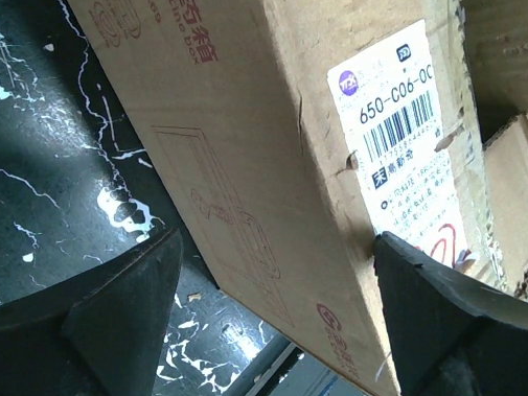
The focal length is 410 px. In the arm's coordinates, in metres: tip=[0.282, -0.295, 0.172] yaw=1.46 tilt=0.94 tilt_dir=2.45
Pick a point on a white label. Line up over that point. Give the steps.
White label: pixel (385, 88)
Going straight down, the gripper lands at: (132, 188)
Error right in the image ≈ 0.026 m
Error up in the image ≈ 0.053 m
Image right, in the arm's axes = (cos(yaw), sin(yaw)) = (cos(1.46), sin(1.46)) = (0.111, 0.994)
Image up, in the arm's axes = (-sin(yaw), cos(yaw)) = (-0.994, 0.111)
Move = error right × image right + error up × image up = 0.026 × (0.111, 0.994) + 0.053 × (-0.994, 0.111) = (-0.050, 0.032) m
Goal = tip + move = (0.282, -0.295) + (-0.050, 0.032) = (0.232, -0.263) m
Length of the move = √((-0.050)² + 0.032²) = 0.059 m
Already lined up (within 0.02 m)? 0.059 ≥ 0.02, so no
